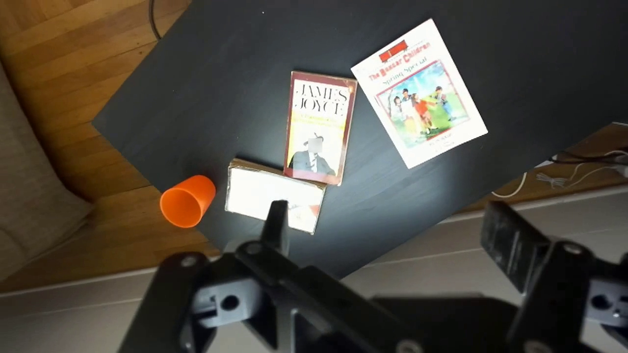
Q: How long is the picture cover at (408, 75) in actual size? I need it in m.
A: About 0.191 m.
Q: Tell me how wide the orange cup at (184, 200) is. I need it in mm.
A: About 101 mm.
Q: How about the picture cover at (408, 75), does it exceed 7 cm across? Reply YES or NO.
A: YES.
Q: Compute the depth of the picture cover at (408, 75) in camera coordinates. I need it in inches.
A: About 21.6 in.
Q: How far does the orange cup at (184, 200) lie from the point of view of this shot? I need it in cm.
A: About 67.3 cm.
